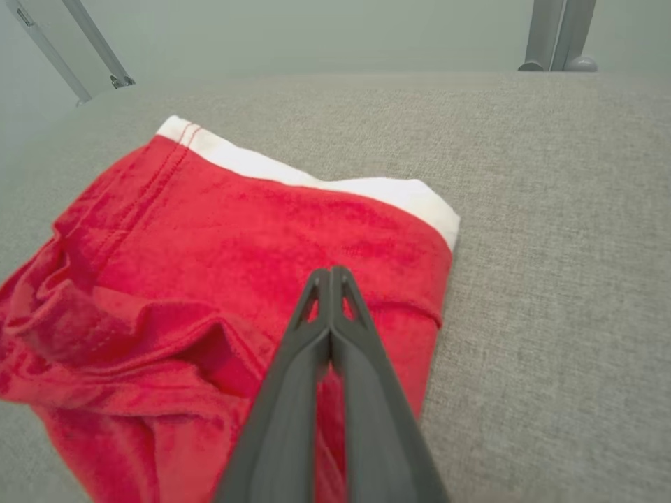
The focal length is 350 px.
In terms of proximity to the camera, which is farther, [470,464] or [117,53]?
[117,53]

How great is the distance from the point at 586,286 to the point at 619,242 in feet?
0.10

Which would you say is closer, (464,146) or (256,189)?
(256,189)

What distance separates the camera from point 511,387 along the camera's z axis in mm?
130

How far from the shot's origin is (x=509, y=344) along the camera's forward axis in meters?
0.14

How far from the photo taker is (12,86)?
0.71 metres

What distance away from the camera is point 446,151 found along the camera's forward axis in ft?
0.71

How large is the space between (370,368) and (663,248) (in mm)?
156

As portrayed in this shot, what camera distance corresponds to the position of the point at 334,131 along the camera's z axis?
0.850 feet

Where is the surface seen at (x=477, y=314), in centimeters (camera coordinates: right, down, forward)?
(6.0, 2.7, 14.8)

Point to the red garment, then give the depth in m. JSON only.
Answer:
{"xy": [186, 265], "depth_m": 0.144}

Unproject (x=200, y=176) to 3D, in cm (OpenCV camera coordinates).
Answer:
(-6.6, -3.7, 16.6)

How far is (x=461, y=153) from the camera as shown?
213 millimetres

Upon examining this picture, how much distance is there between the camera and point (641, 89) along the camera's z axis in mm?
231

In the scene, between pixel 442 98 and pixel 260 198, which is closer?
pixel 260 198

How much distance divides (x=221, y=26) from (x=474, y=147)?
0.68 meters

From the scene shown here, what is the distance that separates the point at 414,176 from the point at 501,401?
128mm

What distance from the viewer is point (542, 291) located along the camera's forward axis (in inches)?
5.86
